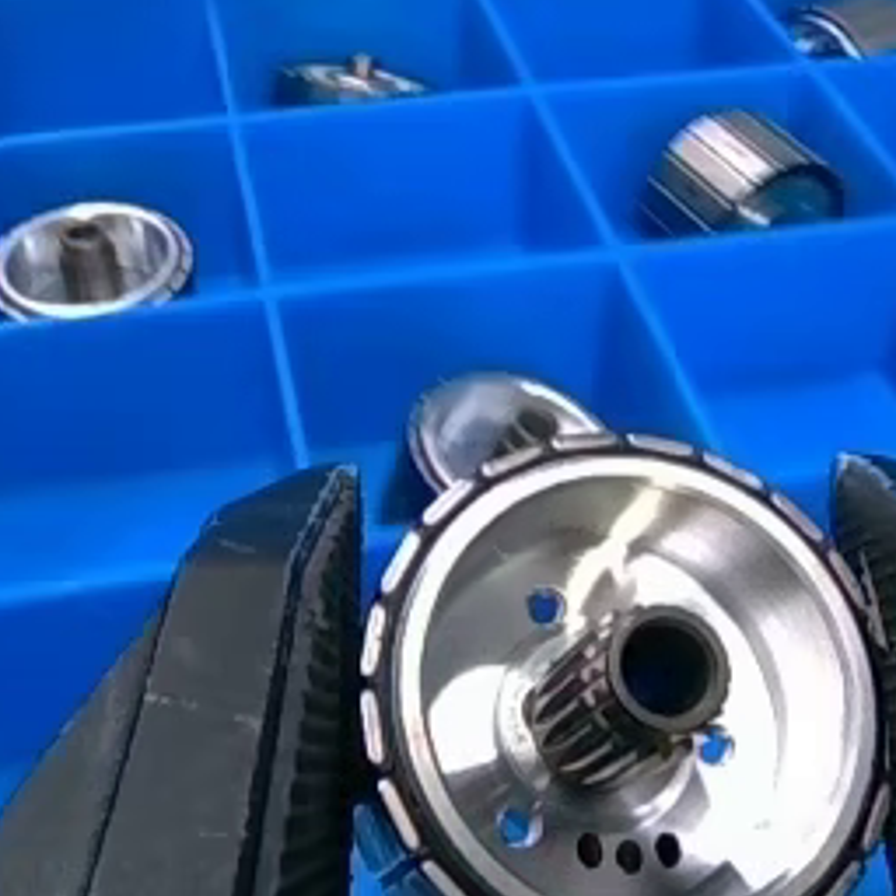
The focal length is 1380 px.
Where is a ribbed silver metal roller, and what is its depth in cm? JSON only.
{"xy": [617, 698], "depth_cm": 7.6}
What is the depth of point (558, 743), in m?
0.082
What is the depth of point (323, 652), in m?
0.081
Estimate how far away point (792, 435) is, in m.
0.223
